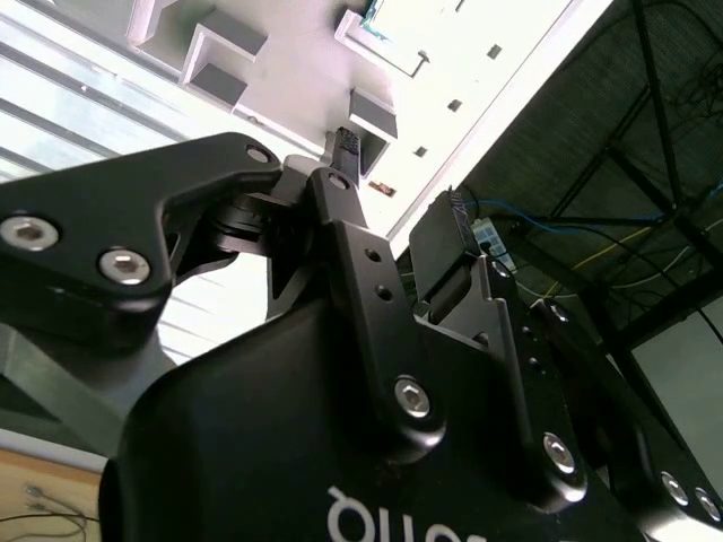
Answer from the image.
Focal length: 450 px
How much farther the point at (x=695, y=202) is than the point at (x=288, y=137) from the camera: 894 millimeters.
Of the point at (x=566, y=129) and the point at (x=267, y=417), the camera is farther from the point at (x=566, y=129).
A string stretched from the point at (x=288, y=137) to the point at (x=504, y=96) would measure 150 millimeters.
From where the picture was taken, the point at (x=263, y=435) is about 61 millimeters away.
